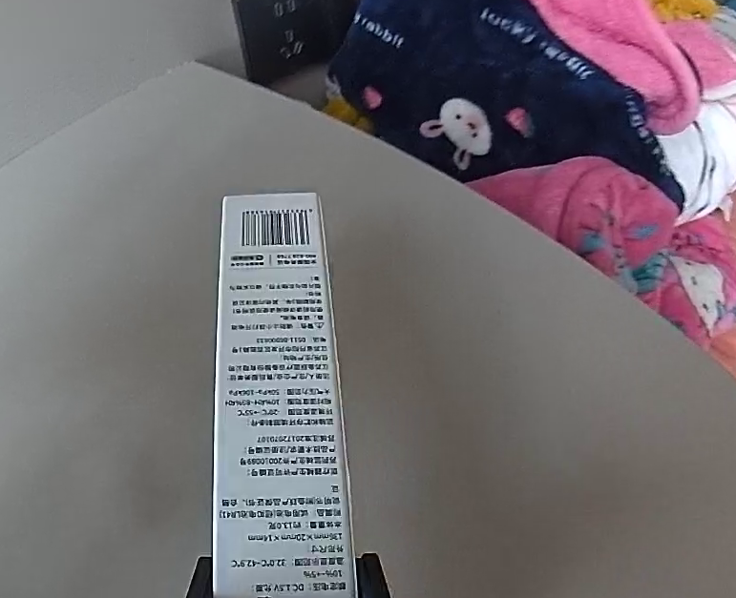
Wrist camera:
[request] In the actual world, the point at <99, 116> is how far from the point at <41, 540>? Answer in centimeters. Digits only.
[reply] 29.8
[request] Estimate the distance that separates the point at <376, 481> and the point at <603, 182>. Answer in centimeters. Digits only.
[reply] 23.7
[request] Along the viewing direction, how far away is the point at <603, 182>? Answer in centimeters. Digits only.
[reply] 32.6
